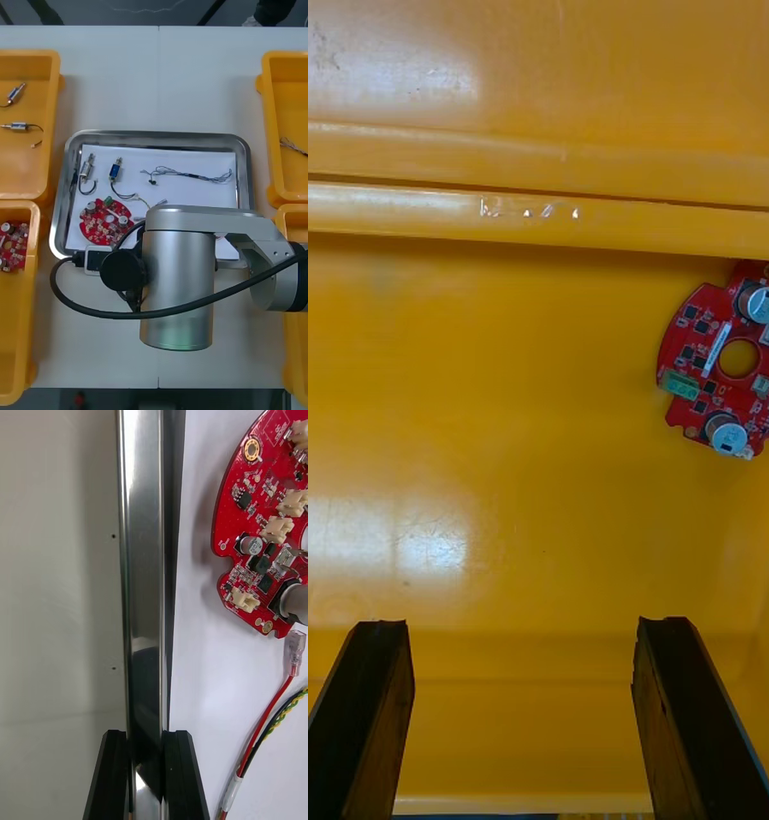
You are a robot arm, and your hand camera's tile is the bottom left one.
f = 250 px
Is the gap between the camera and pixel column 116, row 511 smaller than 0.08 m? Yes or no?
No.
